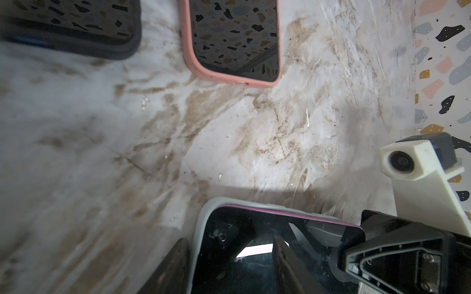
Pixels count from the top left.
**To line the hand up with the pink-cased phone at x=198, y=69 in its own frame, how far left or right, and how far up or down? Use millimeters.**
left 18 mm, up 86 mm

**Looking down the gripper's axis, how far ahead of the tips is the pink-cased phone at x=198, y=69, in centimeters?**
~4.2 cm

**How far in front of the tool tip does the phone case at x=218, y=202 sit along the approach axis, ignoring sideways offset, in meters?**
~0.017 m

